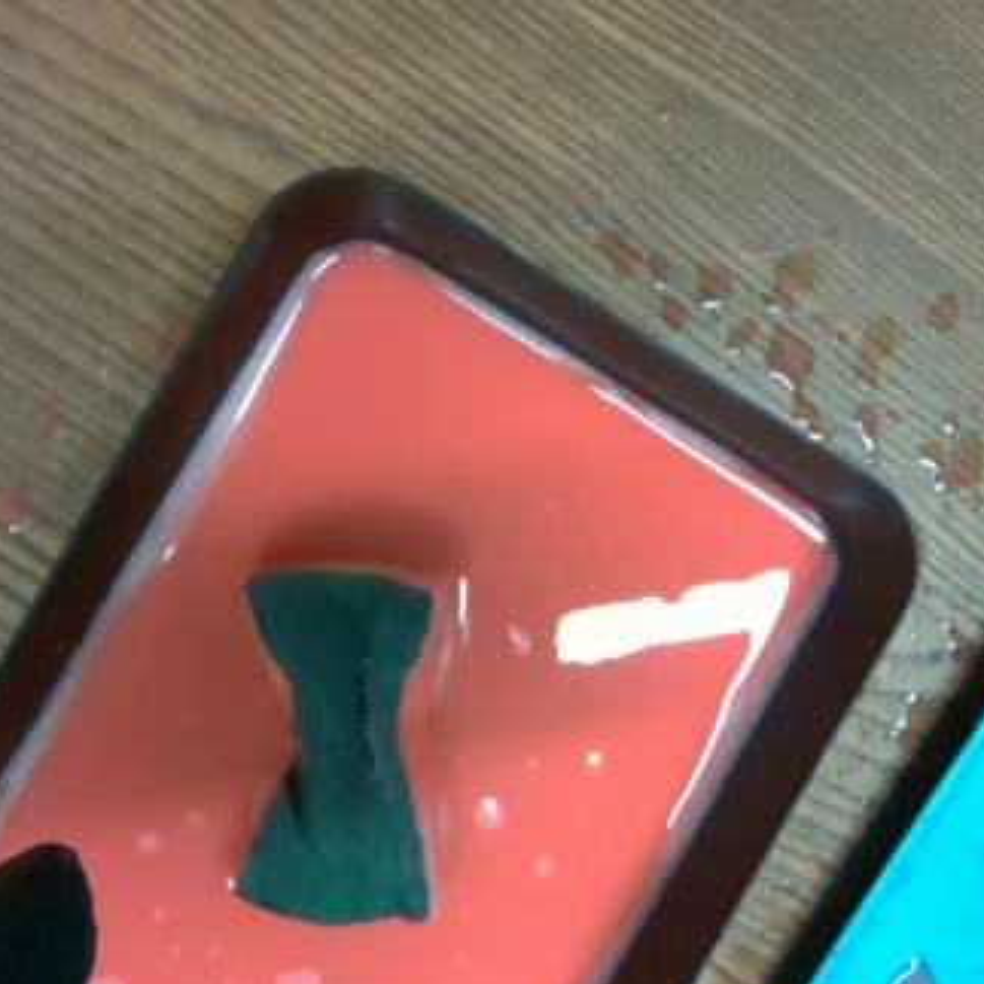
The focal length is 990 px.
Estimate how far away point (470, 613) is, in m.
0.279
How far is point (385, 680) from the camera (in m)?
0.248
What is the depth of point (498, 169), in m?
0.282
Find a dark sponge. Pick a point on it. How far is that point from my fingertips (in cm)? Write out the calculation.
Where the fingertips would meet: at (565, 901), depth ~ 9.5 cm
Dark sponge: at (336, 866), depth ~ 24.8 cm
Forward = object depth - fingertip depth = 24.8 - 9.5 = 15.3 cm
Right of the fingertips ~ -5.9 cm
Down from the fingertips ~ 4.5 cm
Straight-line distance = sqrt(forward**2 + right**2 + down**2) = sqrt(15.3**2 + (-5.9)**2 + 4.5**2) = 17.0 cm
